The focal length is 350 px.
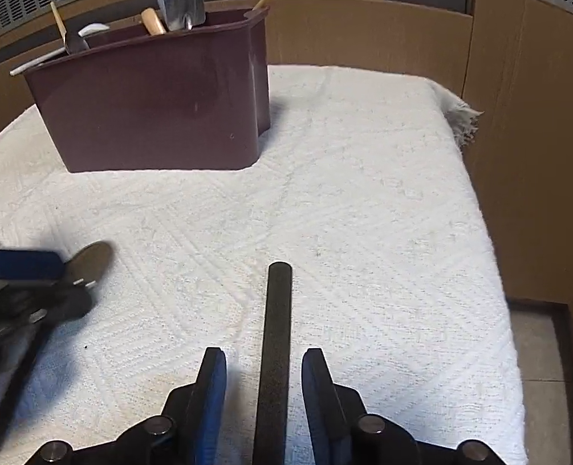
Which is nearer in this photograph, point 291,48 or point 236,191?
point 236,191

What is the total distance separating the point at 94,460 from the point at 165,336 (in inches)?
3.63

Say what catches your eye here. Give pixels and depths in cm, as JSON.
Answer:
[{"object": "maroon utensil caddy", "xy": [156, 108], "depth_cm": 21.5}, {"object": "white textured cloth", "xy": [378, 233], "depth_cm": 19.6}]

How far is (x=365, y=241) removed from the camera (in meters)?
0.192

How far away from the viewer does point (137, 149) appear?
24.2 cm

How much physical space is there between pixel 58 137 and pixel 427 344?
0.986 feet

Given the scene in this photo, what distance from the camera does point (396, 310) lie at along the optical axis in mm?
160

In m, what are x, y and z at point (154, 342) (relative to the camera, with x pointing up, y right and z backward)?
(-0.051, -0.062, -0.151)

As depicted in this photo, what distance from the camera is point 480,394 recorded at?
126mm

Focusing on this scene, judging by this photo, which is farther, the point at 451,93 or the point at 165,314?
the point at 451,93

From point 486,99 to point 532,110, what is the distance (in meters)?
0.075

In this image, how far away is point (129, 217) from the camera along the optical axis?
8.54 inches

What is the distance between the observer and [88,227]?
0.698 ft

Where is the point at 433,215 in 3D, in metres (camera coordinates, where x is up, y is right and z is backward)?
(0.012, 0.092, -0.206)

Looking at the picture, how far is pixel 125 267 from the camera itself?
7.29 inches

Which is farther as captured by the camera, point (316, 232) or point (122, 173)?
point (122, 173)

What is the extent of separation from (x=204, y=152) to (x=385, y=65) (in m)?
0.288

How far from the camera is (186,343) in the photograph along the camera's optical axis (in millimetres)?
151
